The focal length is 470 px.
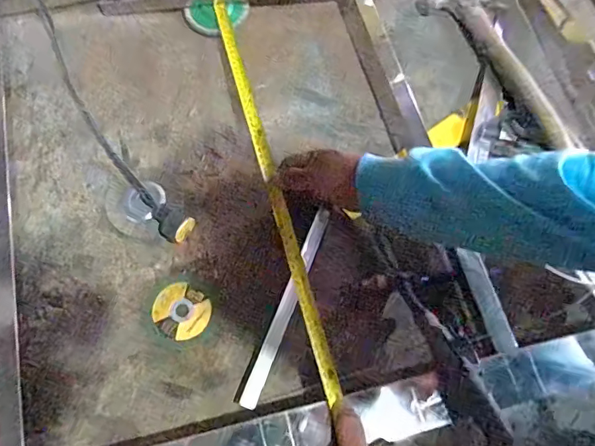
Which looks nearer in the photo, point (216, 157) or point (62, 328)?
point (62, 328)

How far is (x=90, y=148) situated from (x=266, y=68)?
27.1 cm

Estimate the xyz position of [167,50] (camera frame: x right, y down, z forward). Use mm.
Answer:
(-187, -248, 668)

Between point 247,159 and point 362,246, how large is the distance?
0.189 meters

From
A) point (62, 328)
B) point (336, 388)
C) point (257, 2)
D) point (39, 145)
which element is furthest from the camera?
point (257, 2)

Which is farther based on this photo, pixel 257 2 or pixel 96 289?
pixel 257 2

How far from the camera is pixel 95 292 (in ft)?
1.800

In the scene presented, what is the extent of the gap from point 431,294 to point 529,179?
18.2cm

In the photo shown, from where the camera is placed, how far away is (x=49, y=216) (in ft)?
1.891

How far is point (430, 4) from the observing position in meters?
0.725

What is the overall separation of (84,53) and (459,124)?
53.4 cm

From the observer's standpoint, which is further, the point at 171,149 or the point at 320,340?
the point at 171,149

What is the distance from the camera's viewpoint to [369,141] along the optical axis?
65.2 centimetres

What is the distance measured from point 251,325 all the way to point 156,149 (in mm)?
271

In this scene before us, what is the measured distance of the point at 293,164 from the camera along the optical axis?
0.559 meters

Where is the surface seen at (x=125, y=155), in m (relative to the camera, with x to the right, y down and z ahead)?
(-0.230, -0.090, 0.616)

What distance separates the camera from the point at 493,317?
0.530 meters

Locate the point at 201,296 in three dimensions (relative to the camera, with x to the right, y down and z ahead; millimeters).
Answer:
(-115, 88, 557)

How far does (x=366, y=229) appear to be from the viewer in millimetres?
592

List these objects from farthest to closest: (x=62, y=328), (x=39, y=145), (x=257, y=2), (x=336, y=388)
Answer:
(x=257, y=2), (x=39, y=145), (x=62, y=328), (x=336, y=388)

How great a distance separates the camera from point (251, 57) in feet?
2.232

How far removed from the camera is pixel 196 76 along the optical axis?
664mm

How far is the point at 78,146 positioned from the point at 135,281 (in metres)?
0.206
